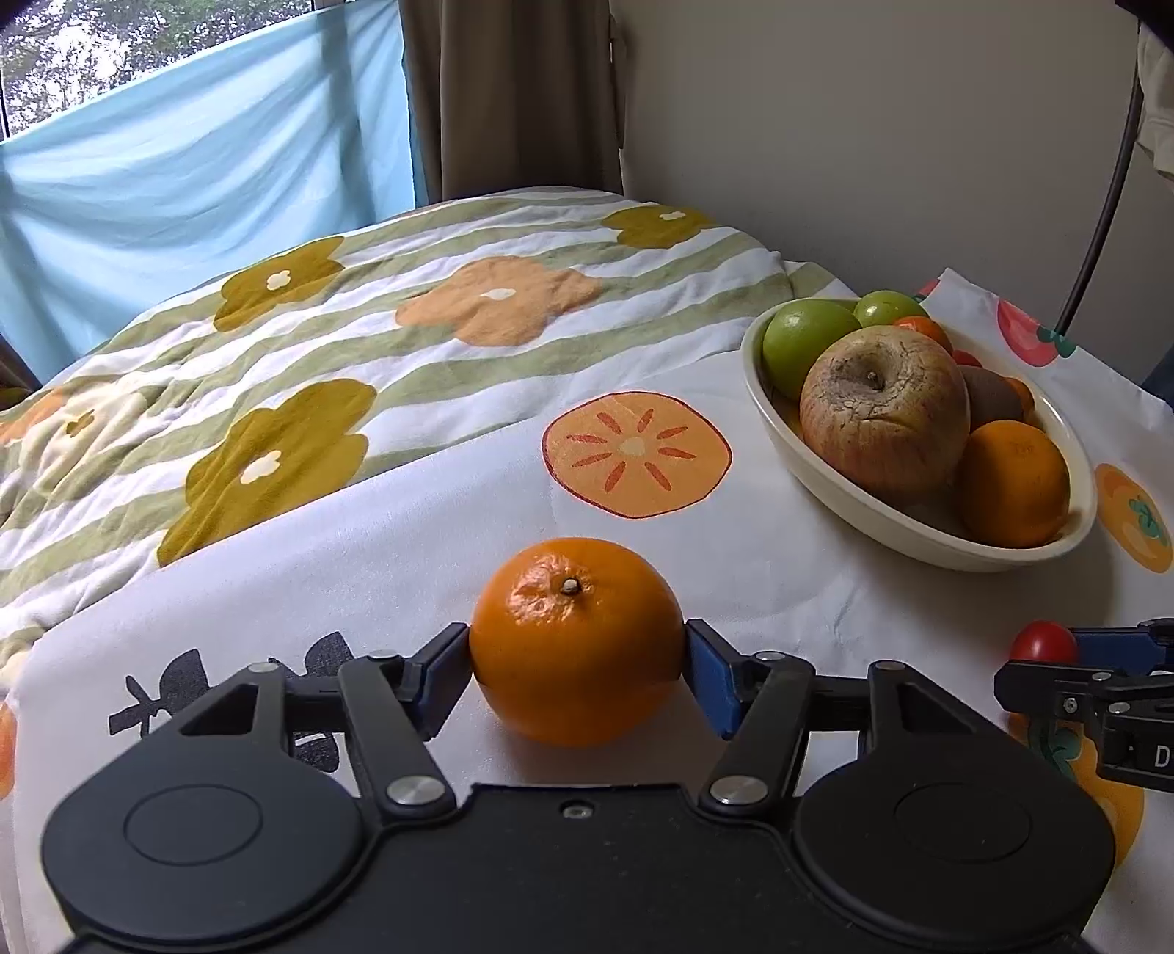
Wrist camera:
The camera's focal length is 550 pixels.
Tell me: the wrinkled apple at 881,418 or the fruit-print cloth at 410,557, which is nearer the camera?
The wrinkled apple
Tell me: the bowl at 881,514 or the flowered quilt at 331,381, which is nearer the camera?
The bowl
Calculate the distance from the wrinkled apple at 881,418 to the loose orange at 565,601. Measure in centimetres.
12.6 cm
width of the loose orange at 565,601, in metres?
0.054 m
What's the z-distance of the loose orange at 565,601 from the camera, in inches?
5.1 in
